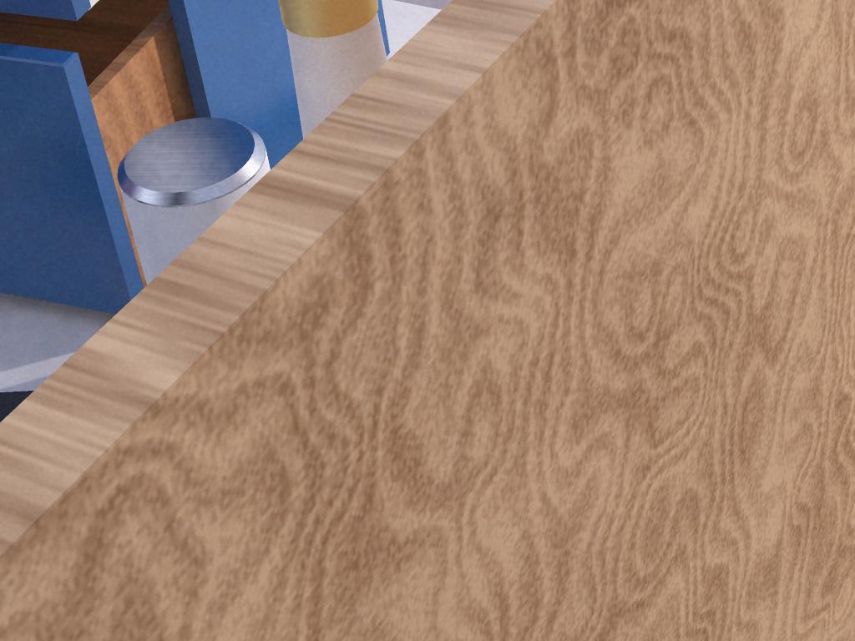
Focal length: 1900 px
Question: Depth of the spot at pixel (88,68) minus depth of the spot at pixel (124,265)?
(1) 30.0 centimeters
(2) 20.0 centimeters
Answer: (2)

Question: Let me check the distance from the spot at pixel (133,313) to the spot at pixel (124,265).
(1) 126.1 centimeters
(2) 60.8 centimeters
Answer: (2)

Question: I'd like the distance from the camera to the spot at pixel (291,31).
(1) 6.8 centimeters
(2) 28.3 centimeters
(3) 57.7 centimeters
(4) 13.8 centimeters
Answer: (3)

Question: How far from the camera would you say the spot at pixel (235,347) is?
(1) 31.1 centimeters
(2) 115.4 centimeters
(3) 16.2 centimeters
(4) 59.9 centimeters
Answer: (1)

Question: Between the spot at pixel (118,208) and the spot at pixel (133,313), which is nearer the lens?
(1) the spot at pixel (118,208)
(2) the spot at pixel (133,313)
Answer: (2)

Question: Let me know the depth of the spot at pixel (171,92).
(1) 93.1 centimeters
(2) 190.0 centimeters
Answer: (1)

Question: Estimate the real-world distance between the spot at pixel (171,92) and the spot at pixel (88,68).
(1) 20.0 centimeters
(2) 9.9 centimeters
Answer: (1)

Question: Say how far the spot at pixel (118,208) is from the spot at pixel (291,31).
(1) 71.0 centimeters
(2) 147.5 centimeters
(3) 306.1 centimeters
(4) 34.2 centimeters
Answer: (4)

